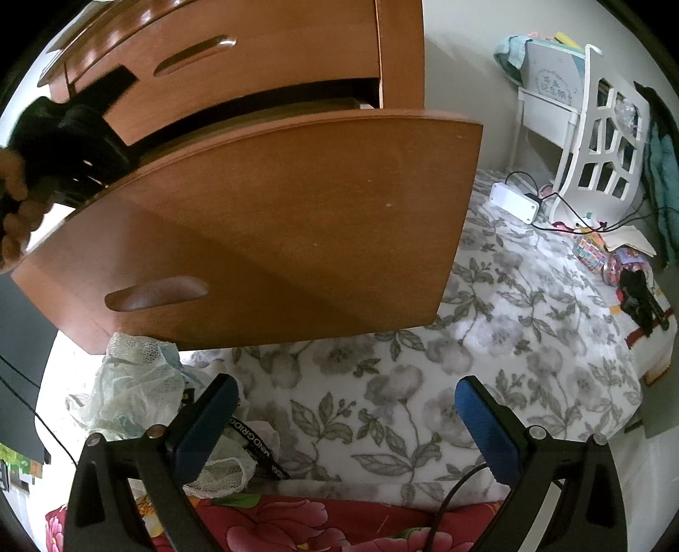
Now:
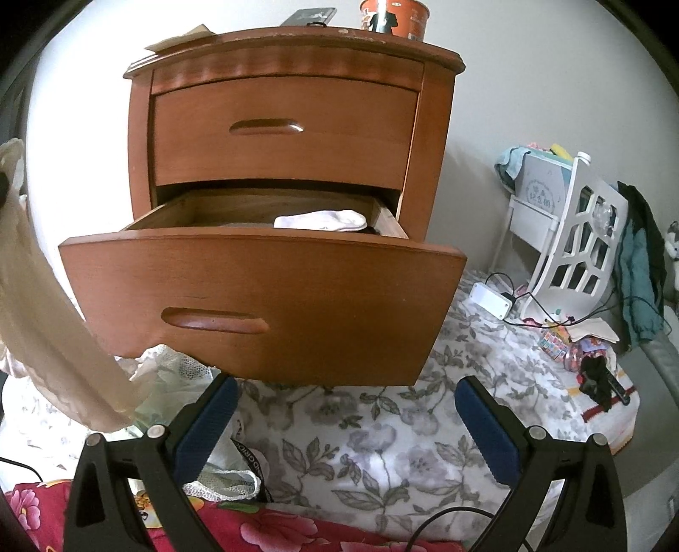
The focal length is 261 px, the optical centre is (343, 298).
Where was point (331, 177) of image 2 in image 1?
[285, 81]
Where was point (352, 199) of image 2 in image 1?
[325, 104]
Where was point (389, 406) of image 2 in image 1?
[411, 341]
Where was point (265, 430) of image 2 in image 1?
[271, 392]
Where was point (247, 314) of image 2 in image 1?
[180, 277]
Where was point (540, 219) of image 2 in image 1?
[557, 112]
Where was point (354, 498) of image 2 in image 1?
[378, 462]
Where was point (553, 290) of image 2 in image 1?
[581, 191]
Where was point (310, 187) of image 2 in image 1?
[276, 104]
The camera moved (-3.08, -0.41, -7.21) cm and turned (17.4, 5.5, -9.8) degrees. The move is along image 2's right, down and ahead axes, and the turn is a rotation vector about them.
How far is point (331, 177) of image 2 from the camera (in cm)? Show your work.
Same point in image 1: (285, 81)
Lens distortion: too large to triangulate
Depth by eye ≈ 31.9 cm
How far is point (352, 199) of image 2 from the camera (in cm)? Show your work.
Same point in image 1: (325, 104)
Lens distortion: too large to triangulate
Depth by eye ≈ 44.3 cm
